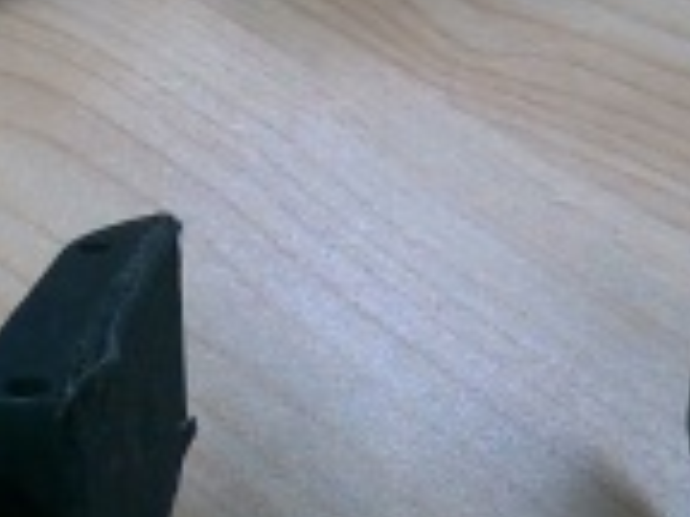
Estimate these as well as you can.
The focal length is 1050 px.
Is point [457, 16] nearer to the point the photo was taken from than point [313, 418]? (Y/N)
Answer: N
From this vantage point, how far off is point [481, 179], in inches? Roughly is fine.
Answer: That's 5 inches.
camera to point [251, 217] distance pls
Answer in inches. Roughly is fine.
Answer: Depth: 5 inches.
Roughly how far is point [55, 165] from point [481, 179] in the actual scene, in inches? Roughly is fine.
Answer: About 2 inches.
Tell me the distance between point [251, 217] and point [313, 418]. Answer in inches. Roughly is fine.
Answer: About 1 inch apart.
